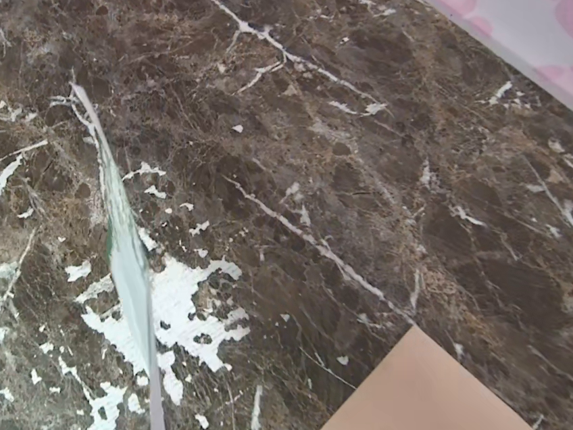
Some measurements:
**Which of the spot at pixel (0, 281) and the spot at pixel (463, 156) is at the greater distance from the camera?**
The spot at pixel (463, 156).

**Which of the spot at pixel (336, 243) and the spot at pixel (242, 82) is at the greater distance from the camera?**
The spot at pixel (242, 82).

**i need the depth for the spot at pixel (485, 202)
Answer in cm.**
48.3 cm.

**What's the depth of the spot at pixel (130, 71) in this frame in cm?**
48.9 cm.

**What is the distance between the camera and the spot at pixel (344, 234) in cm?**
43.9 cm.

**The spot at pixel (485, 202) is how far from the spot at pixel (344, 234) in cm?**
13.3 cm.

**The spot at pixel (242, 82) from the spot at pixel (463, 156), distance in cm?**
22.6 cm.

